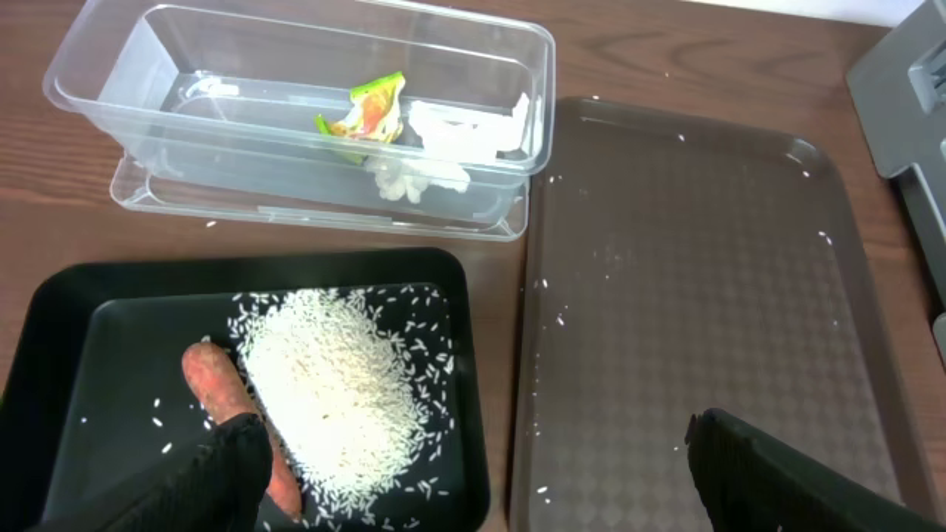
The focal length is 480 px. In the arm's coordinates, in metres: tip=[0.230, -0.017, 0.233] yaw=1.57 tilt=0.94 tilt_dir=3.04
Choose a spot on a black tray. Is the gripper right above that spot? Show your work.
Black tray: pixel (120, 315)
Going straight down, the gripper lands at: (422, 487)
Offset right in the image ≈ -0.217 m
Offset up in the image ≈ 0.107 m
Image right, in the arm's axes = (cos(yaw), sin(yaw)) = (cos(1.57), sin(1.57)) = (0.001, 1.000)
Image up, in the arm's axes = (-sin(yaw), cos(yaw)) = (-1.000, 0.001)
Move = offset right × image right + offset up × image up = -0.217 × (0.001, 1.000) + 0.107 × (-1.000, 0.001) = (-0.107, -0.217) m
New position = tip + move = (0.230, -0.017) + (-0.107, -0.217) = (0.123, -0.234) m
Distance to move = √((-0.107)² + (-0.217)²) = 0.242 m
Lined up (within 0.02 m)? 0.242 ≥ 0.02, so no
